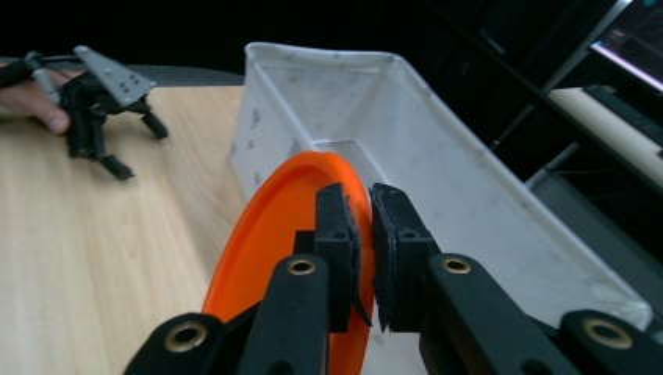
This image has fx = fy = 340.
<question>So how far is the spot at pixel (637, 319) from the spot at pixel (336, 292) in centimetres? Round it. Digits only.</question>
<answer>44</answer>
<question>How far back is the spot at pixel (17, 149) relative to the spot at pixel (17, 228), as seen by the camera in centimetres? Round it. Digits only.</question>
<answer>6</answer>
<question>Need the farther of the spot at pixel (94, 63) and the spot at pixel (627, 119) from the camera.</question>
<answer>spot at pixel (627, 119)</answer>
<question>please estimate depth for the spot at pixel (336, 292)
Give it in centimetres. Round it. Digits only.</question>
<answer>8</answer>
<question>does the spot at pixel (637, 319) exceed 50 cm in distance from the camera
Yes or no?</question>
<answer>No</answer>
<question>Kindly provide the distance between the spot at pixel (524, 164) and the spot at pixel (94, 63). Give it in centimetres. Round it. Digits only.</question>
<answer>213</answer>
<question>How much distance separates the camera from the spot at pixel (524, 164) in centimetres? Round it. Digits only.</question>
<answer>198</answer>
